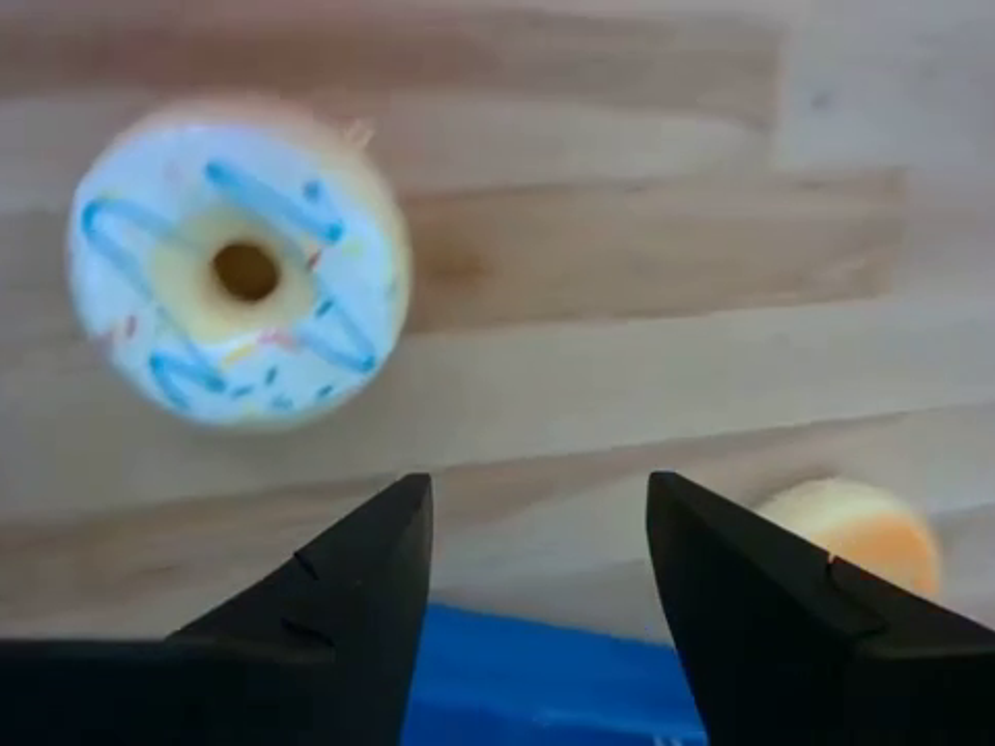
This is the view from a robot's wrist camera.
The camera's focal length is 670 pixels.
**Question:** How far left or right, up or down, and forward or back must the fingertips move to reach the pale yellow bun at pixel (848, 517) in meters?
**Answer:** Right 0.113 m; down 0.066 m; forward 0.101 m.

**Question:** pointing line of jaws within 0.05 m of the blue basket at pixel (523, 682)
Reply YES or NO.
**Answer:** NO.

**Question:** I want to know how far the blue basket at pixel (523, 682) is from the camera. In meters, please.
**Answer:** 0.204 m.

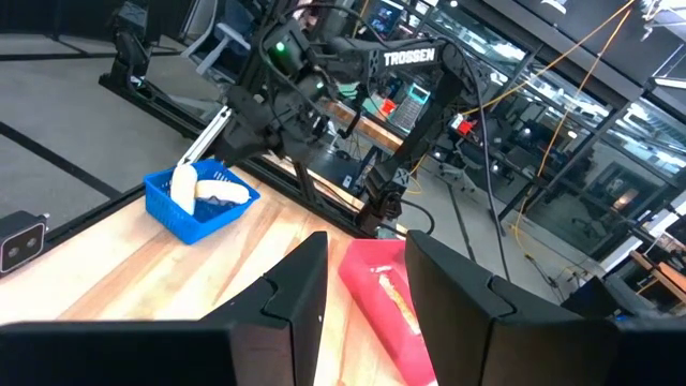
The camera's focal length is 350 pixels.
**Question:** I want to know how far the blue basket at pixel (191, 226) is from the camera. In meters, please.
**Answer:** 0.489 m.

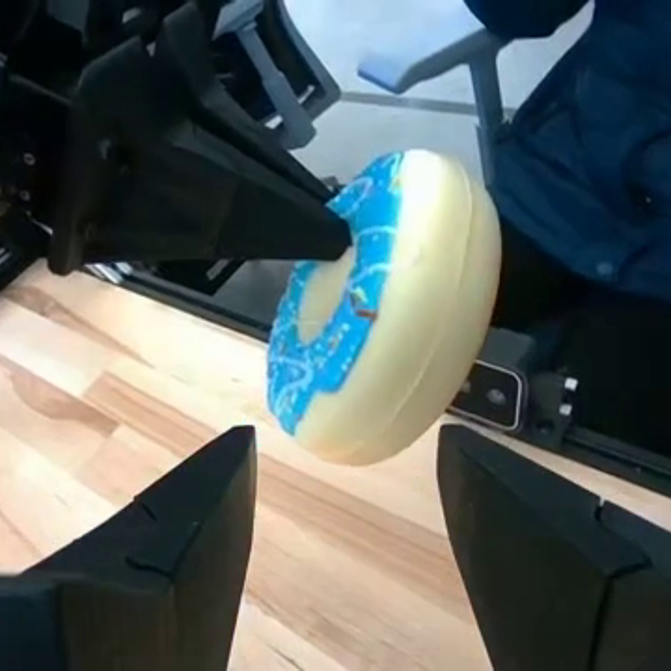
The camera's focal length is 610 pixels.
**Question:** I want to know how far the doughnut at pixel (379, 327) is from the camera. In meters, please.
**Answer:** 0.129 m.

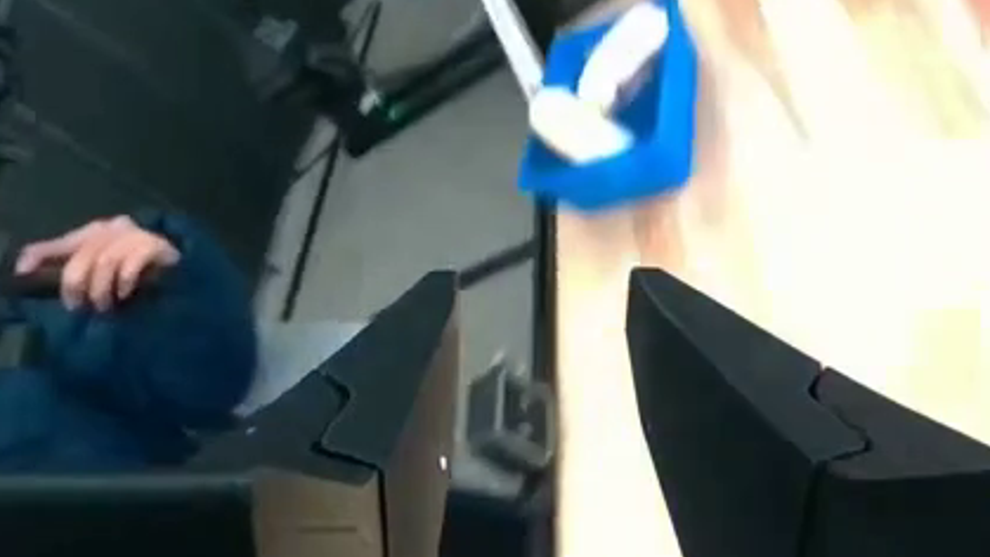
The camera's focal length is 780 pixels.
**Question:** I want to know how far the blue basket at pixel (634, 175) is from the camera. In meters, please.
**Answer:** 0.511 m.

